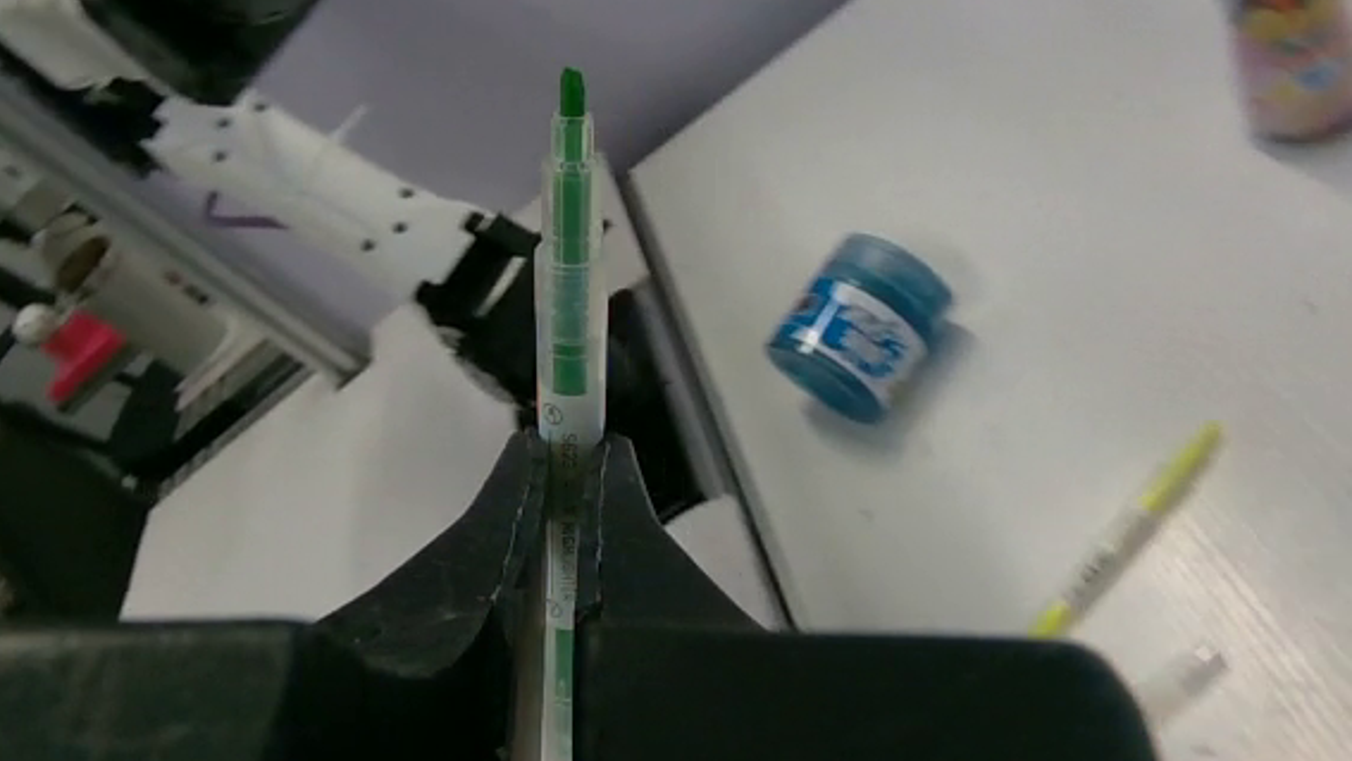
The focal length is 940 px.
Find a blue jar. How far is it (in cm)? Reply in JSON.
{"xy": [866, 320], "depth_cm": 42.8}
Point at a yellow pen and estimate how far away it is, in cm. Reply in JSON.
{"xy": [1126, 535], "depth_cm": 34.9}
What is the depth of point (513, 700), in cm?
6.1
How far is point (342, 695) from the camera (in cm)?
3.6
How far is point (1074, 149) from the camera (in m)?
0.48
